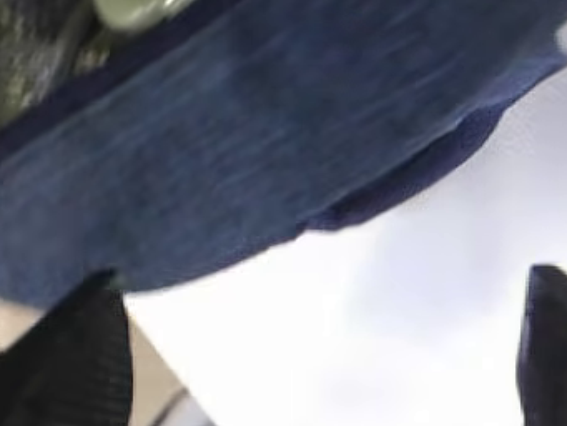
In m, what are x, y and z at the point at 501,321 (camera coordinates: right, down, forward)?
(0.072, 0.036, 0.271)

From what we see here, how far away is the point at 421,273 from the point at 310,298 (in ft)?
0.184

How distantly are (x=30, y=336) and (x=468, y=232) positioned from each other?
0.666ft

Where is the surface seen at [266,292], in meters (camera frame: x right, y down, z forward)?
(-0.007, 0.033, 0.348)

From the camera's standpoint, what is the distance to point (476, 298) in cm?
27.7

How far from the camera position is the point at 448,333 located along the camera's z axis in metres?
0.286

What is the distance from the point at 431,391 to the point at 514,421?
3.2cm

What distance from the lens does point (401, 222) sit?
0.297 m

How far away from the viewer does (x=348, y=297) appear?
317 millimetres

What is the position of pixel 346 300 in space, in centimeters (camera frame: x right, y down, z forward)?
(2.4, 3.4, 31.7)

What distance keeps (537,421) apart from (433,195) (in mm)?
181

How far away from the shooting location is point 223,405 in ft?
1.218

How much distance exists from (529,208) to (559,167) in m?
0.017

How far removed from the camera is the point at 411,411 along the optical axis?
0.299 metres

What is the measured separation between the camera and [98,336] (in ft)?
0.348

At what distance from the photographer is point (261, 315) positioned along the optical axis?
1.151ft

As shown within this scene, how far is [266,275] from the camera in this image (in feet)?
1.139
